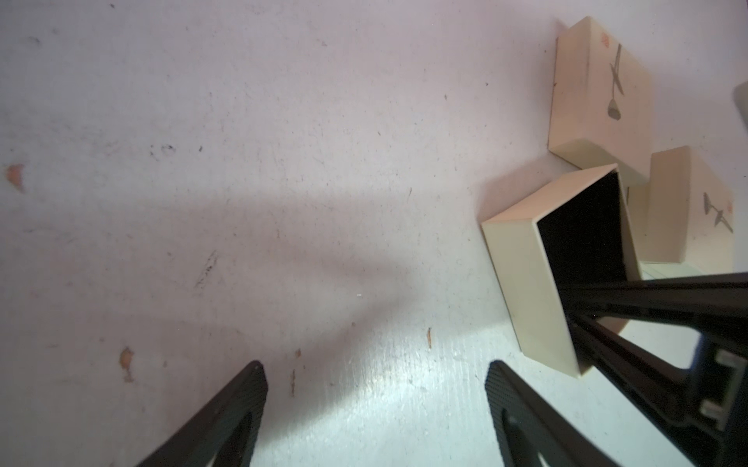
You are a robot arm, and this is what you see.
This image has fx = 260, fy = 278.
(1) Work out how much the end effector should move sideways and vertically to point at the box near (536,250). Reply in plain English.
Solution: Needs 0.081 m to the right and 0.020 m up to point at the box near (536,250).
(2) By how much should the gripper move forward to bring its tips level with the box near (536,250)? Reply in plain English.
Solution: The box near (536,250) is 0.050 m ahead.
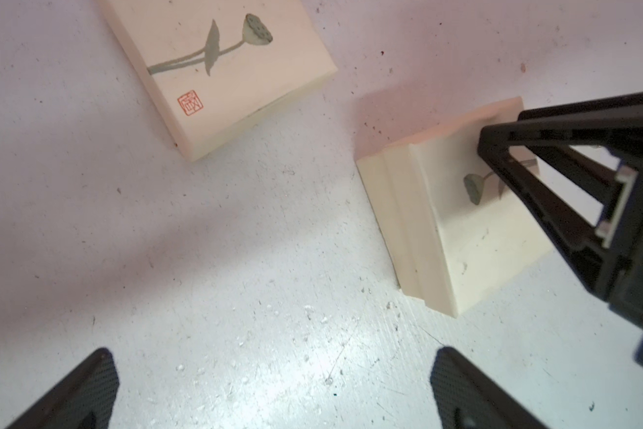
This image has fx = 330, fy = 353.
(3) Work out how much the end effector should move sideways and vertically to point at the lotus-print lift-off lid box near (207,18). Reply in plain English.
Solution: Needs 0.030 m to the left and 0.083 m up to point at the lotus-print lift-off lid box near (207,18).
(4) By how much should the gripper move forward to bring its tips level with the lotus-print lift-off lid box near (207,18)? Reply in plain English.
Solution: The lotus-print lift-off lid box near (207,18) is 0.106 m ahead.
